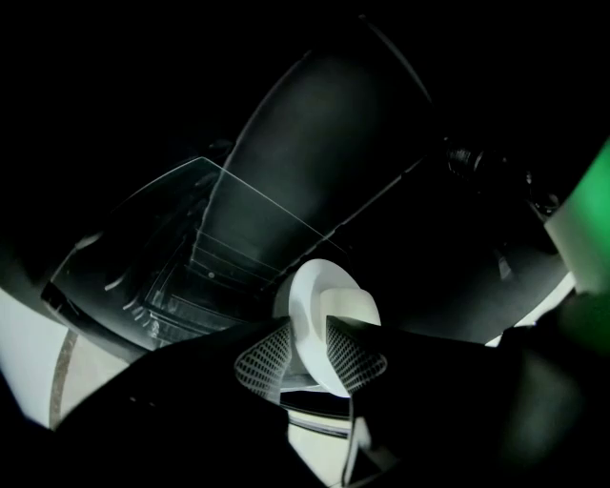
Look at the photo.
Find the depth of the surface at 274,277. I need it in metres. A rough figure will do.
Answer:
0.43 metres
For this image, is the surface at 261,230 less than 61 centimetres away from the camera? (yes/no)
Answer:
Yes
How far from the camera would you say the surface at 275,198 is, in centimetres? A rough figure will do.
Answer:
28 centimetres
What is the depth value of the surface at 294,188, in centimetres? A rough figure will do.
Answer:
27 centimetres
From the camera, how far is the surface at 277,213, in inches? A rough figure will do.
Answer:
12 inches
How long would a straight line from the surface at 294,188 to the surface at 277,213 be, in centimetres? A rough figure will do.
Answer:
6 centimetres
